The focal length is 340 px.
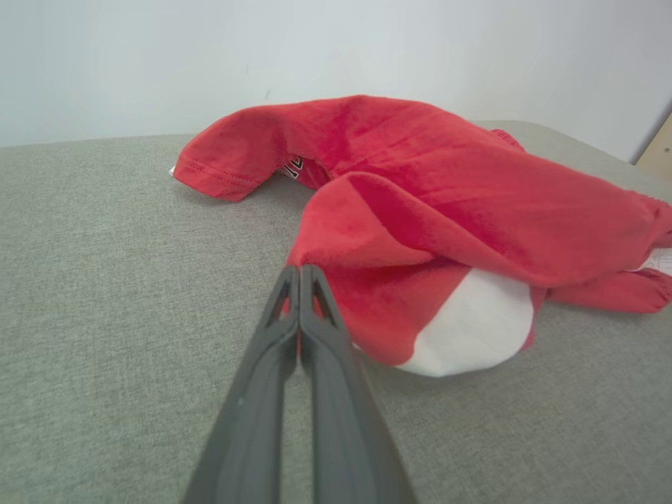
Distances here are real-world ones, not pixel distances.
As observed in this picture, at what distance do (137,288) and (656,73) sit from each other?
52.28 inches

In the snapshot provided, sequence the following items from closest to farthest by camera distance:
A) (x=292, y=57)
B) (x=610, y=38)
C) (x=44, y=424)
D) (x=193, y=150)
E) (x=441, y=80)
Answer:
(x=44, y=424) → (x=193, y=150) → (x=292, y=57) → (x=441, y=80) → (x=610, y=38)

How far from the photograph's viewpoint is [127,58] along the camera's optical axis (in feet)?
1.347

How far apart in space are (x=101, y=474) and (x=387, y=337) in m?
0.117

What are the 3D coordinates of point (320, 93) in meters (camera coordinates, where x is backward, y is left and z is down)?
(-0.566, 0.026, -0.262)

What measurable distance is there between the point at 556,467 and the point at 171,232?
23.0 centimetres

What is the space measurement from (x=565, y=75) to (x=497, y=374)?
0.882 metres

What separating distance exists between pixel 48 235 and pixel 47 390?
105 mm

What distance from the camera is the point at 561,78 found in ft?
2.623

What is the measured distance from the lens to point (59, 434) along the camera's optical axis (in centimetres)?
10.7

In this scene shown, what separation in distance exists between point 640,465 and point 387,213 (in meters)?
0.165

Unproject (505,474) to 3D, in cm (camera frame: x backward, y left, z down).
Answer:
(-14.0, -7.0, 9.2)

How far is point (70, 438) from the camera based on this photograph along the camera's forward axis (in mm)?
107

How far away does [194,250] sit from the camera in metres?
0.190

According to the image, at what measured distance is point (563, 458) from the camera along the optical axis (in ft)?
0.497

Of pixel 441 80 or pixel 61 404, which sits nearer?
pixel 61 404

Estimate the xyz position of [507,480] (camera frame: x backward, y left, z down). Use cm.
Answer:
(-13.9, -7.0, 9.4)

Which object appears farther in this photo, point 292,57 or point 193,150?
point 292,57

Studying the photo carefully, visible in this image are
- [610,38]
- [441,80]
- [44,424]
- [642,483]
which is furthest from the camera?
[610,38]

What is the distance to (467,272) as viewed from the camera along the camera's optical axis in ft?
0.533

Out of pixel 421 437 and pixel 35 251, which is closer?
pixel 421 437

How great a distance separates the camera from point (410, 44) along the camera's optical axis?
1.939ft

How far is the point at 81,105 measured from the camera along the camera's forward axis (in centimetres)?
41.2
